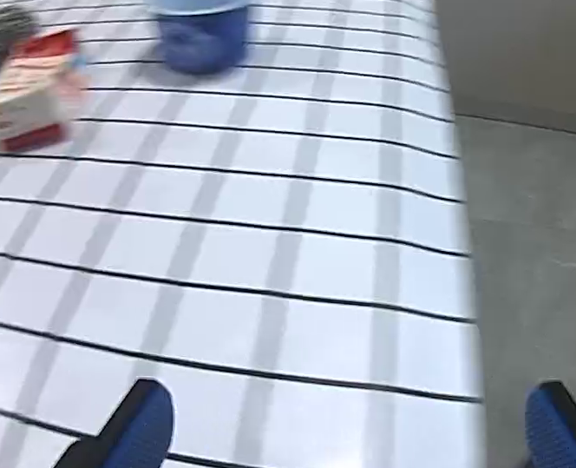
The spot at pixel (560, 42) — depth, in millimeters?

1548 mm

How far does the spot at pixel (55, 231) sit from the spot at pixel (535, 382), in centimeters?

117.3 cm

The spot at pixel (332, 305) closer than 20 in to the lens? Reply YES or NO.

YES

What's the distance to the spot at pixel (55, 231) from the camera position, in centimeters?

25.6 cm

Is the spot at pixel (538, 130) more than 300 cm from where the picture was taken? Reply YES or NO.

NO

